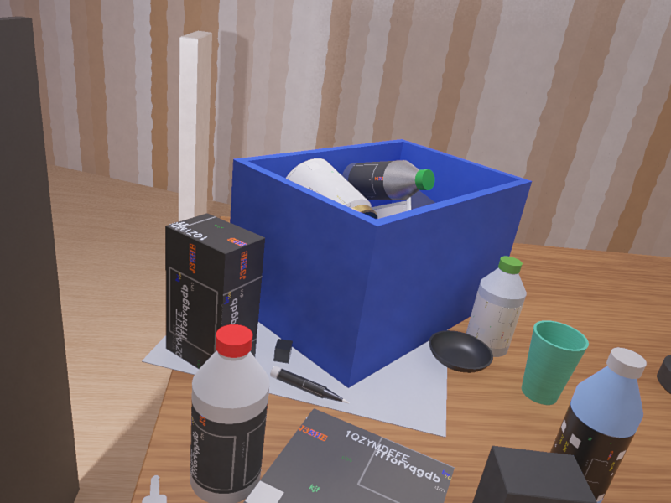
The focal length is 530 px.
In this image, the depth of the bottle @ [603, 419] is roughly forty-nine centimetres.
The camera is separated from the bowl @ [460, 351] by seventy-five centimetres.
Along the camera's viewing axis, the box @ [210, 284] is fifty-nine centimetres out.
